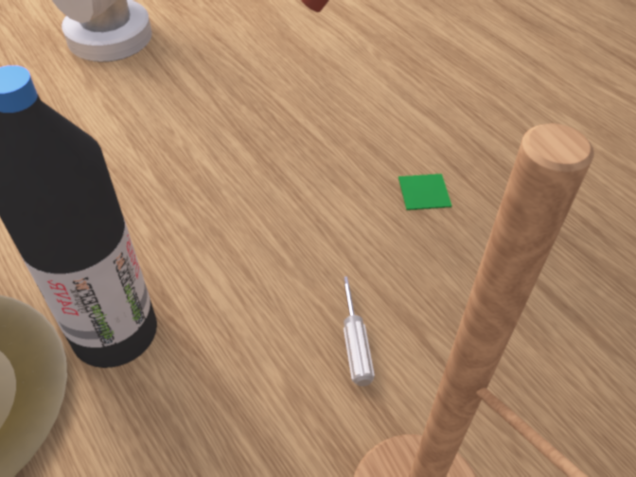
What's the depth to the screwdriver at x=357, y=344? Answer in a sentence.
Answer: The camera is 25.0 inches from the screwdriver at x=357, y=344.
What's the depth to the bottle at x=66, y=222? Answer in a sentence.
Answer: The camera is 18.8 inches from the bottle at x=66, y=222.
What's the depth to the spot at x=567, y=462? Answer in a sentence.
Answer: The camera is 12.3 inches from the spot at x=567, y=462.
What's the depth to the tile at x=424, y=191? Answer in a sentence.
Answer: The camera is 31.2 inches from the tile at x=424, y=191.
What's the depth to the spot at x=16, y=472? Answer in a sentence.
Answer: The camera is 21.9 inches from the spot at x=16, y=472.
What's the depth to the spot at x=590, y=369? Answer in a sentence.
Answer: The camera is 25.3 inches from the spot at x=590, y=369.
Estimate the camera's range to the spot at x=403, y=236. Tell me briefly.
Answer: Looks like 29.5 inches.
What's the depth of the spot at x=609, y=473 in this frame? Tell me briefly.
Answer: 22.8 inches.
